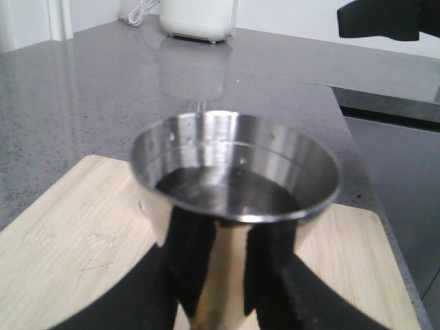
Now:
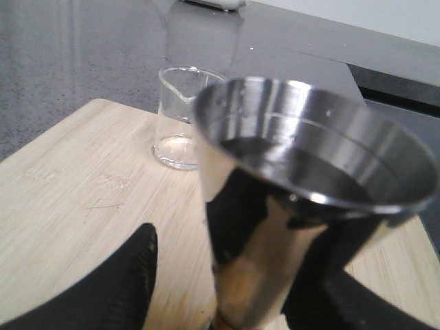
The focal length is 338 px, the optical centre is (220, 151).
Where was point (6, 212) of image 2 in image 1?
[8, 281]
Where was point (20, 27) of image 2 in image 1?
[17, 84]
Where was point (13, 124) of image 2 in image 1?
[13, 187]
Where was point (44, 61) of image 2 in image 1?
[40, 118]
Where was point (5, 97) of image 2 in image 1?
[4, 161]
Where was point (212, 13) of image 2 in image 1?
[200, 46]
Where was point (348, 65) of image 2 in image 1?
[332, 88]
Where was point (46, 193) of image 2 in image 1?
[42, 259]
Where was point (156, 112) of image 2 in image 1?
hidden
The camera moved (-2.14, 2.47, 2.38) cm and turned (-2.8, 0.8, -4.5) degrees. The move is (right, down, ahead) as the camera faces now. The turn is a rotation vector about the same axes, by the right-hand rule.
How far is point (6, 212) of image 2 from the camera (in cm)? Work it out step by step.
Match in image 1: (8, 281)
Lens distortion: small
Corrected for the turn = (8, 281) rotated by (2.8, -0.8, 4.5) degrees = (-4, 247)
Shift in y = 247 - 212 = 35 px
Pixels from centre = 247 - 151 = 96 px
Depth = (focal length * move down - pixels from centre * move ahead) / shift = (338 * 2.47 - 96 * 2.38) / 35 = (834.86 - 228.48) / 35 = 606.38 / 35 = 17.3 cm
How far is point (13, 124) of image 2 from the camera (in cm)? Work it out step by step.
Match in image 1: (13, 187)
Lens distortion: small
Corrected for the turn = (13, 187) rotated by (2.8, -0.8, 4.5) degrees = (6, 154)
Shift in y = 154 - 124 = 30 px
Pixels from centre = 154 - 151 = 3 px
Depth = (focal length * move down - pixels from centre * move ahead) / shift = (338 * 2.47 - 3 * 2.38) / 30 = (834.86 - 7.14) / 30 = 827.72 / 30 = 27.6 cm
